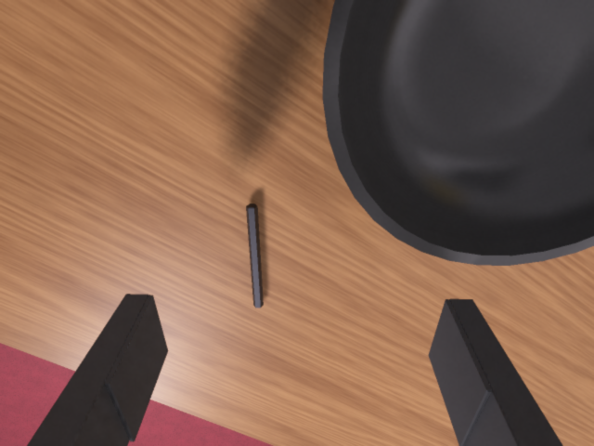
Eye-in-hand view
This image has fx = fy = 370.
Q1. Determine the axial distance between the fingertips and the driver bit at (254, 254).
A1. 0.025m

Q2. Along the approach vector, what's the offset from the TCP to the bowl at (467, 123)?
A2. 0.025m

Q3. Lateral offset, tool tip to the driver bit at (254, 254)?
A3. 0.014m to the left

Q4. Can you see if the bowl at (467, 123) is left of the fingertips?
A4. no

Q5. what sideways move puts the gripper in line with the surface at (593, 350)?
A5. 0.116m to the right

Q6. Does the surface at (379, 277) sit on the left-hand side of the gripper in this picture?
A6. no

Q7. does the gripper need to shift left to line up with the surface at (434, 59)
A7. no

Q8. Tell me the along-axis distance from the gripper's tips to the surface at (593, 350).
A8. 0.027m

